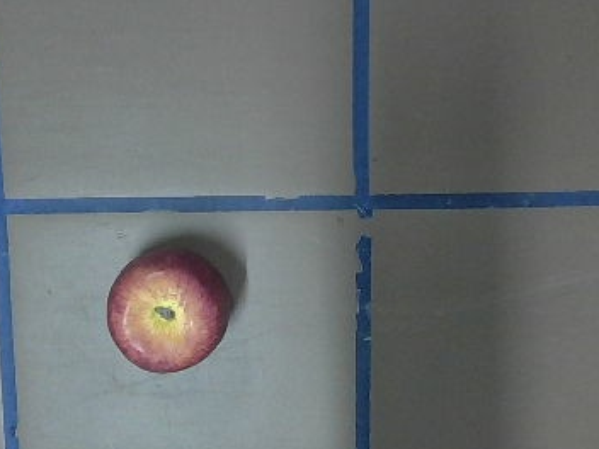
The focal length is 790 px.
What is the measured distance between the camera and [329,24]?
49.9cm

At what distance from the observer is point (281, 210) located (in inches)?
20.30

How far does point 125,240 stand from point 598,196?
30.7cm

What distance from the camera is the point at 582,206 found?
1.694 ft

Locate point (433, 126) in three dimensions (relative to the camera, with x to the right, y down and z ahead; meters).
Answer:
(0.085, -0.062, 0.509)

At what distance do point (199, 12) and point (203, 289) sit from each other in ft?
0.577

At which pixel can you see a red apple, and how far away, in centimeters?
(169, 312), 46.0 centimeters

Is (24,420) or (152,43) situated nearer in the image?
(152,43)

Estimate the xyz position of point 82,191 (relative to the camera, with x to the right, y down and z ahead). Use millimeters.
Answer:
(-143, -22, 512)

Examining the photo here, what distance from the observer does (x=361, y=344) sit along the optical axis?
52.9 cm

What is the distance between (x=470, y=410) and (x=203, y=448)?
0.599ft

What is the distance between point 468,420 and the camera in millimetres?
536

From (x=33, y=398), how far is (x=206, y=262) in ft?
0.523

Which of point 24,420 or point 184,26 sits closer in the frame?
point 184,26

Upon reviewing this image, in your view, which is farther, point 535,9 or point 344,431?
point 344,431

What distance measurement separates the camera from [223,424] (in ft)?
1.757

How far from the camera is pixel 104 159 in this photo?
1.671 ft

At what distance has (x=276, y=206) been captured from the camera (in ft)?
1.690
